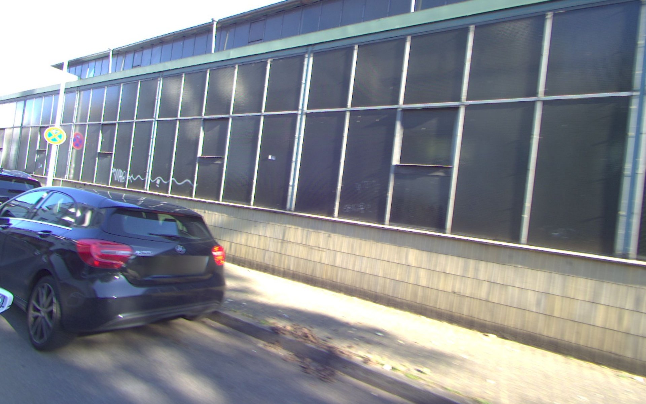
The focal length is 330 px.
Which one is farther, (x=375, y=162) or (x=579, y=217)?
(x=375, y=162)

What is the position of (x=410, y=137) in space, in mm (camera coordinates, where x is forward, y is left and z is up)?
(5335, -1389, 1136)

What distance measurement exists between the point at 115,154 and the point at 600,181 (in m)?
11.6

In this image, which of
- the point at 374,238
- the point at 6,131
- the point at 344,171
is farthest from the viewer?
the point at 6,131

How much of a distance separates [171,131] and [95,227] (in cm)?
636

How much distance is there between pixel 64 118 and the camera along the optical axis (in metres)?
12.2

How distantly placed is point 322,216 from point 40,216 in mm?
3896

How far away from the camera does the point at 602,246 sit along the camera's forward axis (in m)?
4.02

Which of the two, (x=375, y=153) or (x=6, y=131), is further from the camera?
(x=6, y=131)

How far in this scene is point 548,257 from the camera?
424 cm

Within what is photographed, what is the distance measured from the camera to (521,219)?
4.48m

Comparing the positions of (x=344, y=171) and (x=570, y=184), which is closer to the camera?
(x=570, y=184)

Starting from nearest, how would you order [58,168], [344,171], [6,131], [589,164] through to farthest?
[589,164], [344,171], [58,168], [6,131]

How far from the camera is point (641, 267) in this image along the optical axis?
3755mm

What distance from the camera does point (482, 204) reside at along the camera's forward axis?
186 inches

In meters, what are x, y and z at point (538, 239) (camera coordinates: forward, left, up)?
(4.36, -2.82, -0.36)

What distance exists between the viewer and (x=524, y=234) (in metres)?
4.48

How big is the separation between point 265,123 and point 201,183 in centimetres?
228

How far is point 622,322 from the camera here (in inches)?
151

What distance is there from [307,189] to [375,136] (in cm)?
160

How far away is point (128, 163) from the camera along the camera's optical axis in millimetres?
9666

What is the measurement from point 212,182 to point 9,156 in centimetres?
1363

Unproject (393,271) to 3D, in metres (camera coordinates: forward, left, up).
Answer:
(5.26, -1.10, -0.93)
